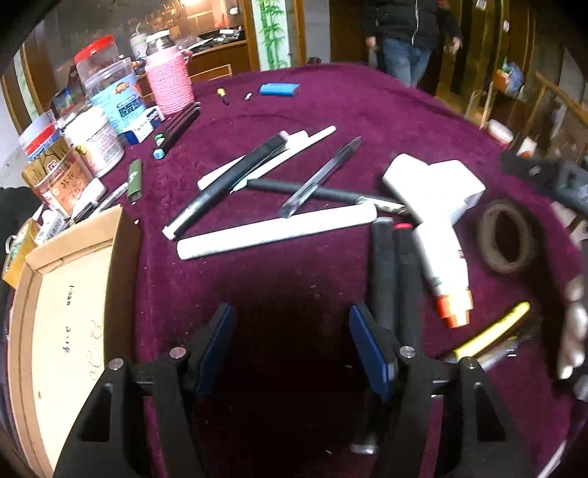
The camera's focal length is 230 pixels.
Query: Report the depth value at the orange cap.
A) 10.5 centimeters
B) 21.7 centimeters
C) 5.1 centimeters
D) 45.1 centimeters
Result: A)
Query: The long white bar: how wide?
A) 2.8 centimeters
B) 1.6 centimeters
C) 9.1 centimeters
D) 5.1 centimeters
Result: B)
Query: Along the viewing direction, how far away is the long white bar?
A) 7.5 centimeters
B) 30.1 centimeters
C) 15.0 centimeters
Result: C)
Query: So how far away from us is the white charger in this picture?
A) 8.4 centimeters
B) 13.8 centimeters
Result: B)
